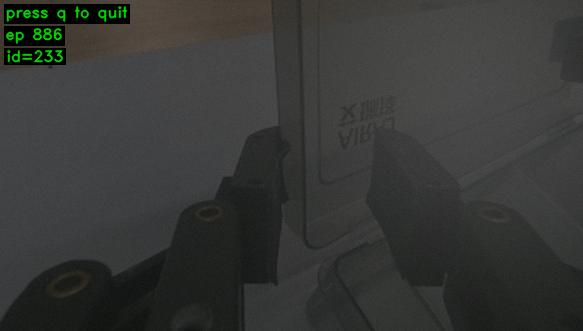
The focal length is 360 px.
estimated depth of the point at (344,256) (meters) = 0.106
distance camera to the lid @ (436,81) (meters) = 0.127
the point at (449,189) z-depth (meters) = 0.074
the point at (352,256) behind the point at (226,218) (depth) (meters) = 0.032
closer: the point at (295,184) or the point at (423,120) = point at (295,184)
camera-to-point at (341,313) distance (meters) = 0.101
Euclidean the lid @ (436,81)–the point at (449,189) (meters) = 0.066
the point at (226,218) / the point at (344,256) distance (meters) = 0.048
